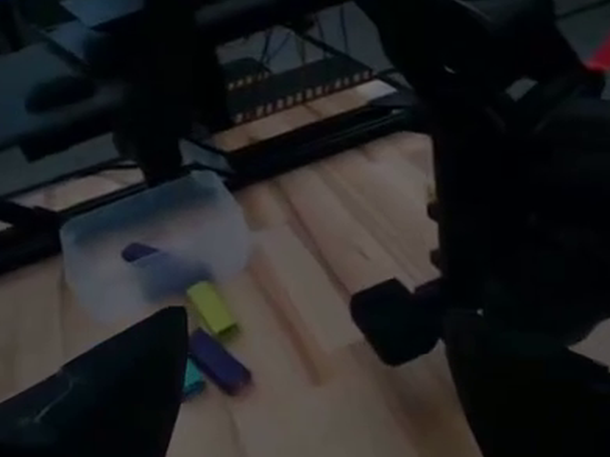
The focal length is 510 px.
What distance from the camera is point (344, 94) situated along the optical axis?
33.35 inches

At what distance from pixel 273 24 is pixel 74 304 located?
626mm

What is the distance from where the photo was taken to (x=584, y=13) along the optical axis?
125.03 inches

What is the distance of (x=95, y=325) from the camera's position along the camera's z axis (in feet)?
1.671

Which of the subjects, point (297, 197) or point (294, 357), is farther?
point (297, 197)

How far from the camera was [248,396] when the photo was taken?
16.44 inches

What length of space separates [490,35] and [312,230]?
35.8cm

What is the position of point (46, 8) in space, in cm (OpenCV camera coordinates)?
(-179.0, -151.9, 339.8)

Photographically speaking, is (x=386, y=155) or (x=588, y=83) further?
(x=386, y=155)

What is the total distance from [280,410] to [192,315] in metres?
0.147

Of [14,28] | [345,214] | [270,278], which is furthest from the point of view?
[14,28]

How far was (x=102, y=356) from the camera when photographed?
7.6 cm

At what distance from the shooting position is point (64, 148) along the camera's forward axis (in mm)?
827

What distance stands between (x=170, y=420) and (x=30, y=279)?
1.908ft

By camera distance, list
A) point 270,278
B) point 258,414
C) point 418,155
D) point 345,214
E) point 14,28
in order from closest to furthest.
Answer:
point 258,414
point 270,278
point 345,214
point 418,155
point 14,28

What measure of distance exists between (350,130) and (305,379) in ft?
1.349

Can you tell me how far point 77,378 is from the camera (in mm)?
68

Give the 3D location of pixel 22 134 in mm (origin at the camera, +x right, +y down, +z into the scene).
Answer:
(-455, -151, 787)

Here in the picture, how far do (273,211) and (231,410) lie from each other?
27.7 centimetres

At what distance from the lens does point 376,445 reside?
1.219 ft

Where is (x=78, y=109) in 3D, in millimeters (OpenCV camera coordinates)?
(-379, -199, 828)

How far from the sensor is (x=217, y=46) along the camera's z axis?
35.23 inches

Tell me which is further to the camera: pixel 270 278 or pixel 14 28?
pixel 14 28
